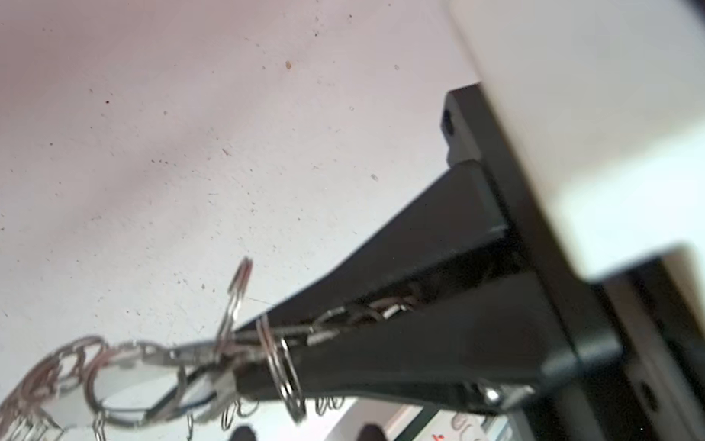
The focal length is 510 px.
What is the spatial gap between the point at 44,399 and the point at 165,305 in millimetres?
290

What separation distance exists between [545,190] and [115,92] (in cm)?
44.1

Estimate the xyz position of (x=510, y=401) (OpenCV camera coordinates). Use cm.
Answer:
(4.1, 4.4, 14.6)

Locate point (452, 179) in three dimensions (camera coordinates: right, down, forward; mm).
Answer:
(24, -10, 130)

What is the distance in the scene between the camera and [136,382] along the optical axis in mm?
128

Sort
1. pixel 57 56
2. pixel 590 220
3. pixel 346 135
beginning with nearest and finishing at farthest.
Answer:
1. pixel 590 220
2. pixel 57 56
3. pixel 346 135

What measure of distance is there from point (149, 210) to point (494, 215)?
356 millimetres

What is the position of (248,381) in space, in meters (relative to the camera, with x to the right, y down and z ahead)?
(-0.027, 0.038, 0.134)

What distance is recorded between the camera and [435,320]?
12.2 centimetres

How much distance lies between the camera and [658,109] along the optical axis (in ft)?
0.163

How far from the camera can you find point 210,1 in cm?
47.4

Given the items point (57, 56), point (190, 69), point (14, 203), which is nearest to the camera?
point (14, 203)

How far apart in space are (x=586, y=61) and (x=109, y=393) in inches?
4.93

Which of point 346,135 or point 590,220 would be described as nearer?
point 590,220

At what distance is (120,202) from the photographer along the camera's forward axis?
0.408 meters

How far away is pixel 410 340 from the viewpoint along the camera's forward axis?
12.3cm

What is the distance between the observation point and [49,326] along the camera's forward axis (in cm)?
37.2

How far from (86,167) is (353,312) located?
34.6 cm

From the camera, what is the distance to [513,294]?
4.67 inches

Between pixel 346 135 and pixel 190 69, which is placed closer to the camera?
pixel 190 69

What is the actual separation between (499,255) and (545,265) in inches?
0.69

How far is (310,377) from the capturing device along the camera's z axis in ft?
0.423

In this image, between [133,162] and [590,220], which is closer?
[590,220]
